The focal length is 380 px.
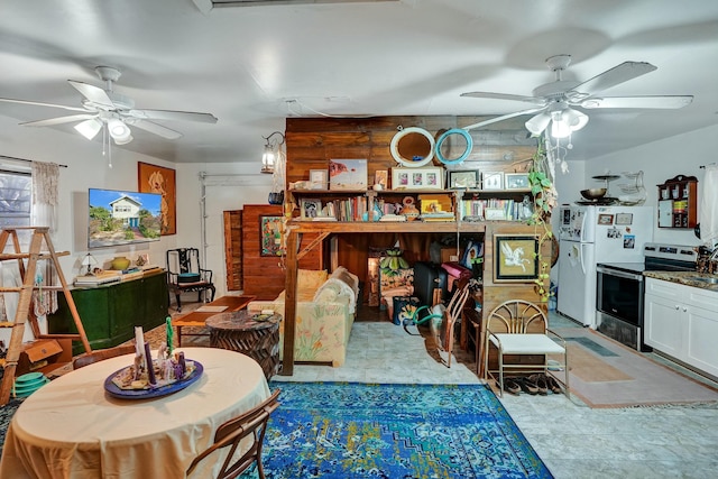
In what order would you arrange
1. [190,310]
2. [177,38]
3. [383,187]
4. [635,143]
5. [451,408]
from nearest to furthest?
[177,38] < [451,408] < [383,187] < [635,143] < [190,310]

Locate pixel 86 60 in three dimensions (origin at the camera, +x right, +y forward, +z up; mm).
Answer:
(-1705, 2361, 1125)

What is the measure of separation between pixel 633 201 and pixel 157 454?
6.00 metres

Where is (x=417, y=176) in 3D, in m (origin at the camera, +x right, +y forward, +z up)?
(0.58, 3.73, 0.62)

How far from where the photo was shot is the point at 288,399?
3.11 metres

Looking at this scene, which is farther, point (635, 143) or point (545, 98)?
point (635, 143)

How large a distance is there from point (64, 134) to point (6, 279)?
177 cm

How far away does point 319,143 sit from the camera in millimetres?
3848

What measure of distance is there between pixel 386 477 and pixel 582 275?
13.6ft

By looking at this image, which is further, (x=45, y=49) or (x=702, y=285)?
(x=702, y=285)

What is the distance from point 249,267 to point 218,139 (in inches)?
93.2

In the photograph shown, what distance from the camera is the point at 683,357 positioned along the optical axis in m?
3.67

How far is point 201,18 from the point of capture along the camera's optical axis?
188cm

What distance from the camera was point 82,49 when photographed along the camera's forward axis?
2.21 m

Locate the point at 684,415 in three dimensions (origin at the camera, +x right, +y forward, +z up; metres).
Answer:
(2.48, 2.87, -1.34)

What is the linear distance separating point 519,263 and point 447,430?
1.70 m

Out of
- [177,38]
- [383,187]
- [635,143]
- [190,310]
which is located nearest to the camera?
[177,38]

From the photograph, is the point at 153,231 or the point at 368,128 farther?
the point at 153,231

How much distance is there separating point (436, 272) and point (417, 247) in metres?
0.72

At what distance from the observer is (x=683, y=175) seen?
440 cm

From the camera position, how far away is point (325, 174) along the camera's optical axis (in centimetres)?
381

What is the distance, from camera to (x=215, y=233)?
674cm

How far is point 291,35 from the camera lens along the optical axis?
2.07 metres
